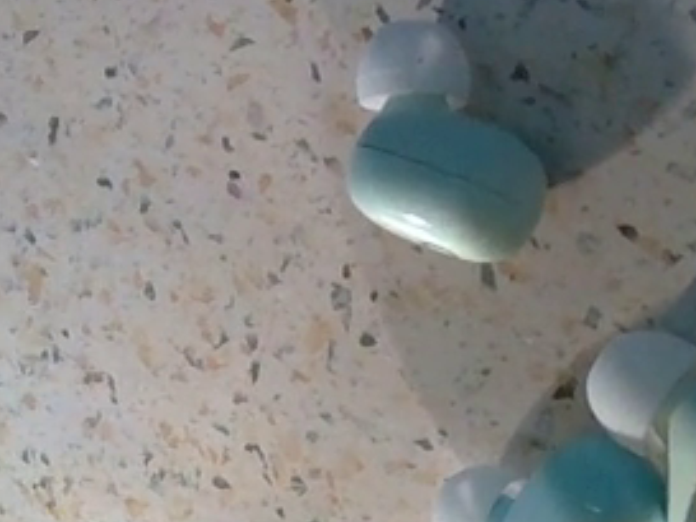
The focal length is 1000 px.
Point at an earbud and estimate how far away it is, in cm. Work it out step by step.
Pixel: (455, 184)
Opposite edges: (362, 57), (498, 258)
Apparent size = √((498 - 362)² + (258 - 57)²) = 243 px
Physical size ≈ 2.6 cm
Depth = focal length · physical size / apparent size = 1000 · 2.6 / 243 = 10.7 cm
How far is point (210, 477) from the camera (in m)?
0.14
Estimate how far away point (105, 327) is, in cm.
14.8
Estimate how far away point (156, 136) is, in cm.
13.7
